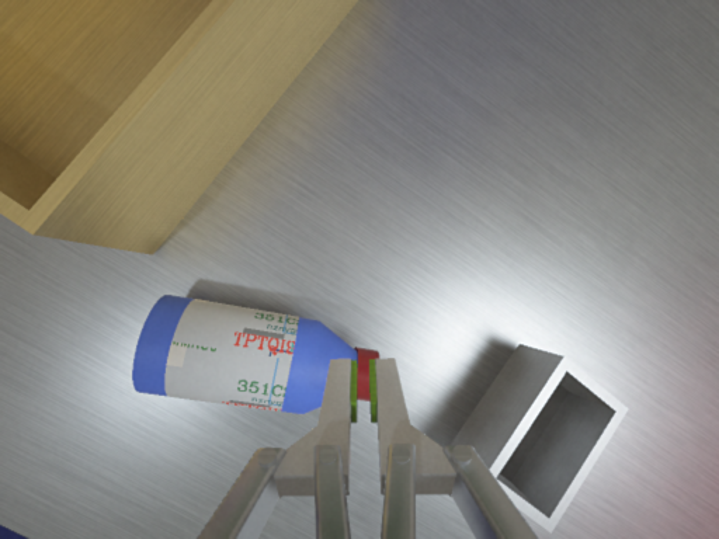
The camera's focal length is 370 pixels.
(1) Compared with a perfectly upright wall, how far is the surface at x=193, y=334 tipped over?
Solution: 64°
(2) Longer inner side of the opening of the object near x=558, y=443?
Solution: 3.0in
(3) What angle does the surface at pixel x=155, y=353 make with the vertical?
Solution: 88°
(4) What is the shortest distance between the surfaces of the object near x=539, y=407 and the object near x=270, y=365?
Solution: 3.0in
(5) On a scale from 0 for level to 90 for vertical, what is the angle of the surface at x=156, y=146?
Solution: 90°
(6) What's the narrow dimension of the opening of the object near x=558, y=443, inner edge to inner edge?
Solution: 1.7in
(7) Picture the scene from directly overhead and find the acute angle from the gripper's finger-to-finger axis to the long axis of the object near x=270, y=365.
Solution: 12°
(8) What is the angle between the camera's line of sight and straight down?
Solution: 10°
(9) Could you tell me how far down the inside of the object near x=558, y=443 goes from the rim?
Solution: 1.6in
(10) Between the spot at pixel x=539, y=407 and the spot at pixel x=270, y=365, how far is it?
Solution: 6.2in
